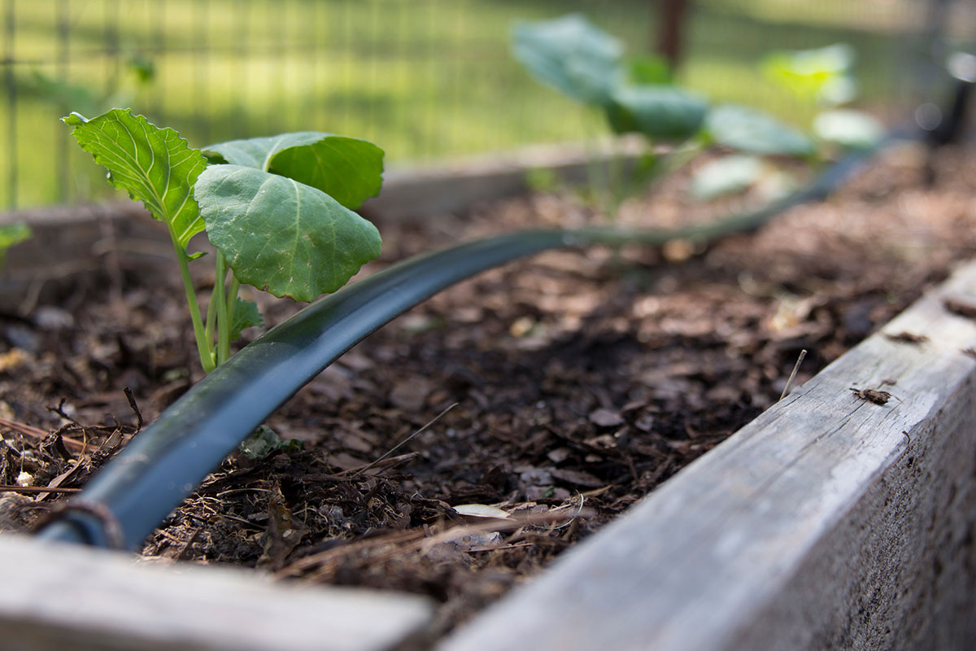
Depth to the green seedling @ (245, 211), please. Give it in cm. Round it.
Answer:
39 cm.
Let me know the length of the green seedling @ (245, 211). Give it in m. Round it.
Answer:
0.10 m.
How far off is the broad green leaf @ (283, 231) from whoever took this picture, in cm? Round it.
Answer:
39 cm.
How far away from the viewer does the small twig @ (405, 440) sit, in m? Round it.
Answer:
0.46 m.
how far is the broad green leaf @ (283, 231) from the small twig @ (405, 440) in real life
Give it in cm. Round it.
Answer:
10 cm.
